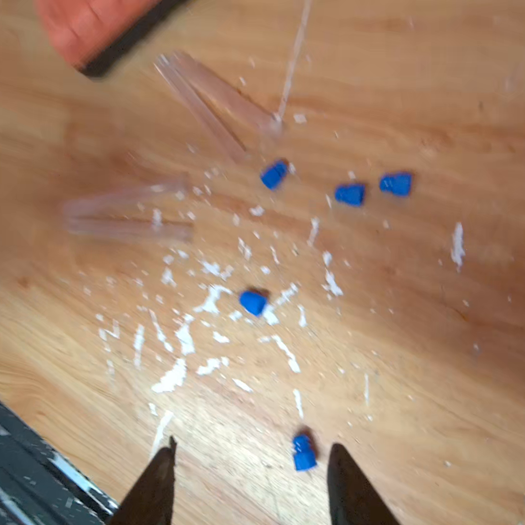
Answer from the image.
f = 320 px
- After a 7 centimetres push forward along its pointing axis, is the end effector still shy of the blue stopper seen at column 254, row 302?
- Yes.
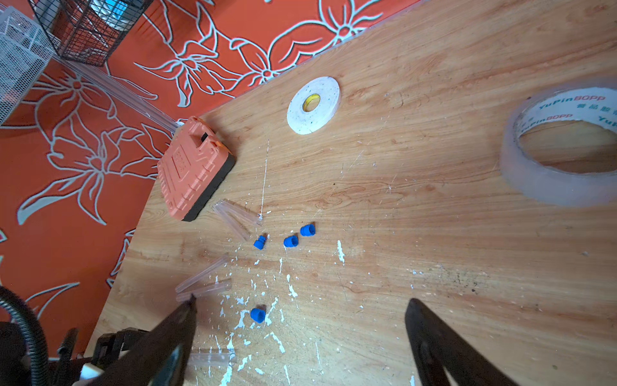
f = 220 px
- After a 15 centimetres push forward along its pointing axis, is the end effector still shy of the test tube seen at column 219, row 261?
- Yes.
